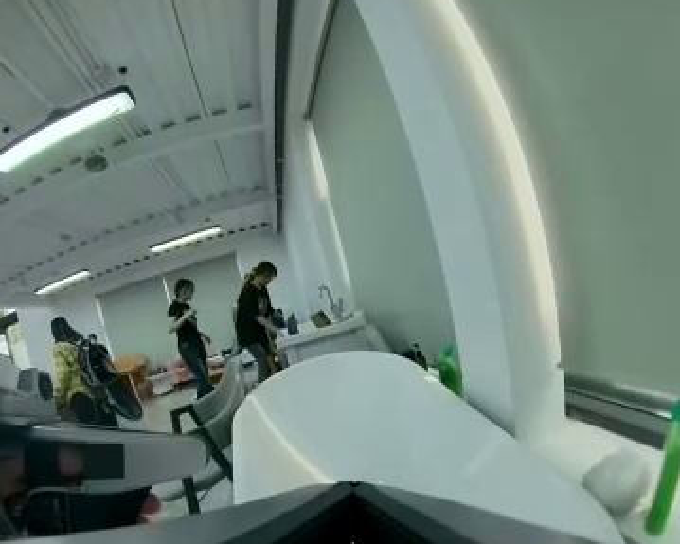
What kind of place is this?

A large indoor room

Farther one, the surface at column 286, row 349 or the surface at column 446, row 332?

The surface at column 286, row 349.

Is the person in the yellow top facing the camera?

No, they have their back to the camera.

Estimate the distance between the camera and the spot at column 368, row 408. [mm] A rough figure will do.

1033 mm.

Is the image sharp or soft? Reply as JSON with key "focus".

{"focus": "soft"}

